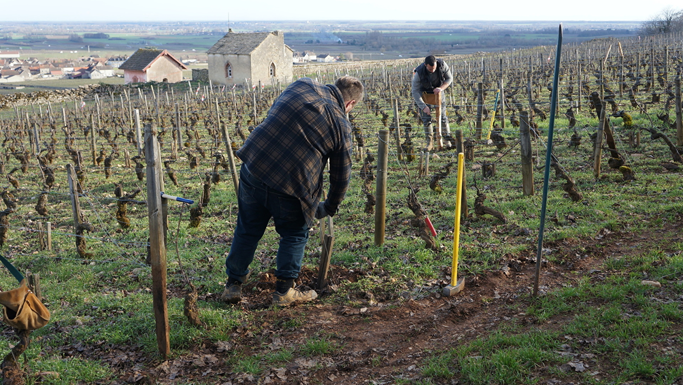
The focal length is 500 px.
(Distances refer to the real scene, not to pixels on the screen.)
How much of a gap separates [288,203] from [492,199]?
14.4 feet

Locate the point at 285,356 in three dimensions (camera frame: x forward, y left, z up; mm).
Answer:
(3764, 428, -1240)

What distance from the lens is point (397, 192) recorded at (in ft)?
28.8

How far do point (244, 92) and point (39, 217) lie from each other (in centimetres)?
2334

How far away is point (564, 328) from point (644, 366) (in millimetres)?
647

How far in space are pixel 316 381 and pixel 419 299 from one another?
4.92 ft

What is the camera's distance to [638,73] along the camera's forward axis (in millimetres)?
21594

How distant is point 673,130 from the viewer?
1052 cm

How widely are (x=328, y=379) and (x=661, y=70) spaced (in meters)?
27.8

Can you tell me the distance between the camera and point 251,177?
13.5 feet

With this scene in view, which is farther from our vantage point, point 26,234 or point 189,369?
point 26,234

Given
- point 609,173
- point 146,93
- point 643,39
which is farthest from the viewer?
point 643,39

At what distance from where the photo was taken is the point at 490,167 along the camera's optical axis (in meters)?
9.08

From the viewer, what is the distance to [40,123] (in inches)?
912

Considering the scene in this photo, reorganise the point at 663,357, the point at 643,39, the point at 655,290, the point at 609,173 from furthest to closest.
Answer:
the point at 643,39 > the point at 609,173 > the point at 655,290 > the point at 663,357

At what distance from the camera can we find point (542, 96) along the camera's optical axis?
22.1 m

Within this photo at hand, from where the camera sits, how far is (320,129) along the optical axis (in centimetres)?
403

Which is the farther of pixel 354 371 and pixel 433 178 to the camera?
pixel 433 178

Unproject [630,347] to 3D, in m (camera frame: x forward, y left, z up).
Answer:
(3.41, -1.99, -1.07)

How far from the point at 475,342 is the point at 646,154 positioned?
7233 mm

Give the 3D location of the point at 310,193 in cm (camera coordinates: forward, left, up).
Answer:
(413, 26, -1)

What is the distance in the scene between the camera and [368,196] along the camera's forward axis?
7.64 m

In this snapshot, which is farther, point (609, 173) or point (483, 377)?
point (609, 173)
